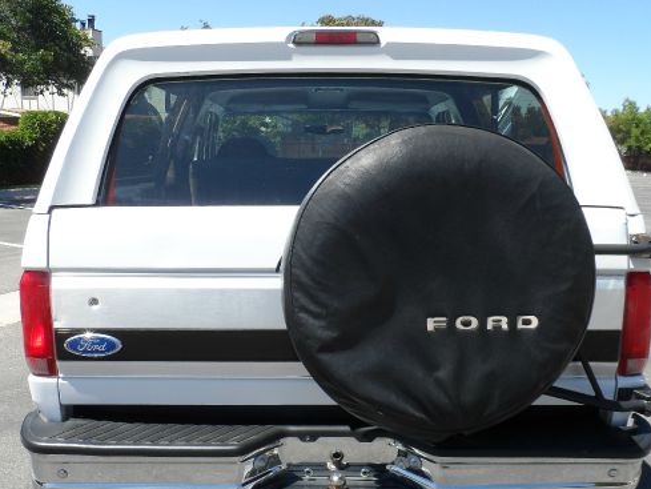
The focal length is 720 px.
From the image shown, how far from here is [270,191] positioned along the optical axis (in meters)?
2.75

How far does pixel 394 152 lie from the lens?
2.05 metres

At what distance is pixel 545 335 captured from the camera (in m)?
2.07

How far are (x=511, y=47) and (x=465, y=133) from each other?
691mm

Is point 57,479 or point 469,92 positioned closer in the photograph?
point 57,479

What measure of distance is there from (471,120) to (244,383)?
166 centimetres

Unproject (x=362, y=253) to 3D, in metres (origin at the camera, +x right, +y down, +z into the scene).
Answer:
(0.11, 0.03, 2.03)

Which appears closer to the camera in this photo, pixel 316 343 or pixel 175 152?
pixel 316 343

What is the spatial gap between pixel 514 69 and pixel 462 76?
0.61ft

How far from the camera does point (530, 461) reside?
7.31 ft

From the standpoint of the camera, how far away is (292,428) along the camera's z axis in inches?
92.2

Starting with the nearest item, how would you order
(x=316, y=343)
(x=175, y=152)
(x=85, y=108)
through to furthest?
(x=316, y=343) → (x=85, y=108) → (x=175, y=152)

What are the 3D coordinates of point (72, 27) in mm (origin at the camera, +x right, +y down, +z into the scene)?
(-8183, -7011, 23419)

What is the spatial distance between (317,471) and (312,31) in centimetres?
153

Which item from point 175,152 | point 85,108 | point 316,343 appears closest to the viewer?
point 316,343

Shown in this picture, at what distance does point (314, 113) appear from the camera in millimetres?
3340

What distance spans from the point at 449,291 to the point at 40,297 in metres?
1.32

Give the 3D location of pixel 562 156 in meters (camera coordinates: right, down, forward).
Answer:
(0.84, -0.31, 2.57)

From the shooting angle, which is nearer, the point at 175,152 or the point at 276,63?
the point at 276,63

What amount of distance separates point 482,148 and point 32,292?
4.91 ft

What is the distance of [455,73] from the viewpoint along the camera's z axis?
8.70ft

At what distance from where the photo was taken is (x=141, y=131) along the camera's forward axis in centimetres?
288

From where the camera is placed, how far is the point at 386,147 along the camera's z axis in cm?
207
